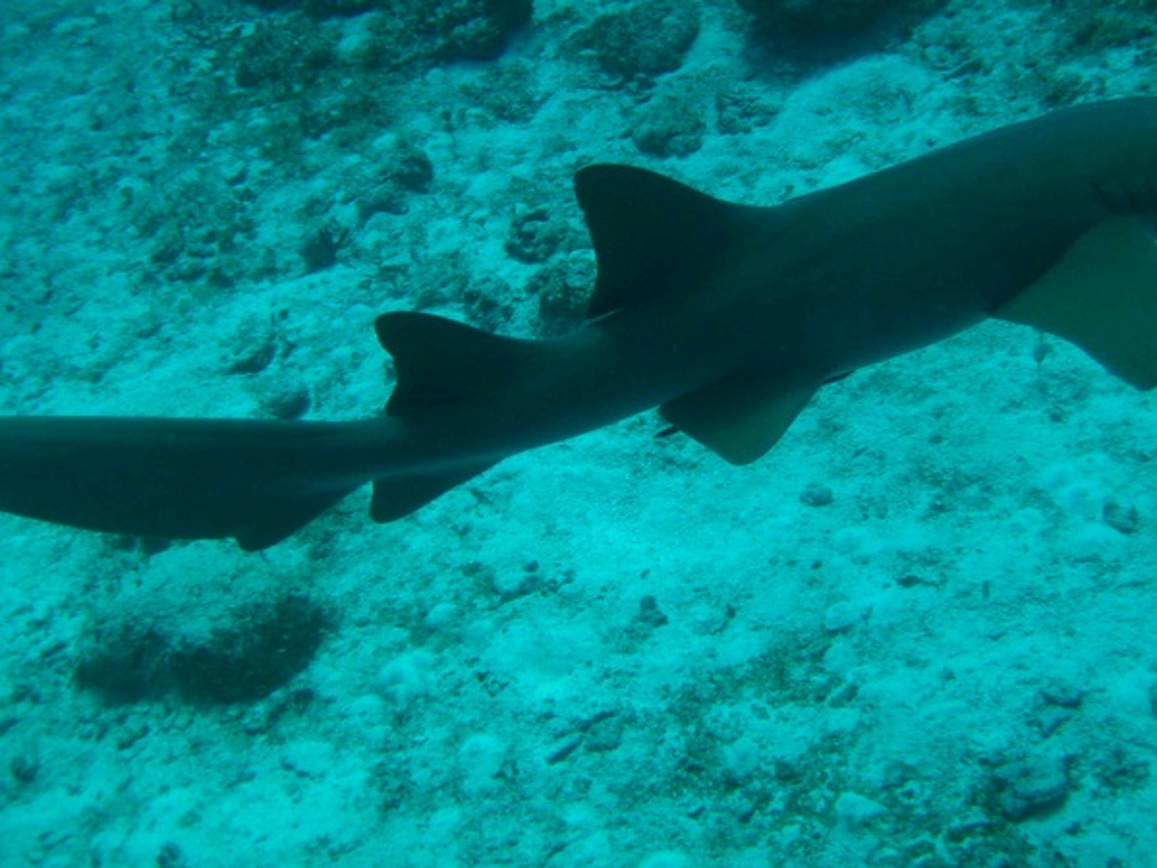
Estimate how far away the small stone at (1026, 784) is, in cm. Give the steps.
Edges: (991, 788), (1072, 788)
Actual span ~ 33.5 cm
Apparent span = 1072 - 991 = 81 px
Focal length ~ 800 px
Distance from the camera = focal length * actual span / apparent span = 800 * 33.5 / 81 = 330.9 cm
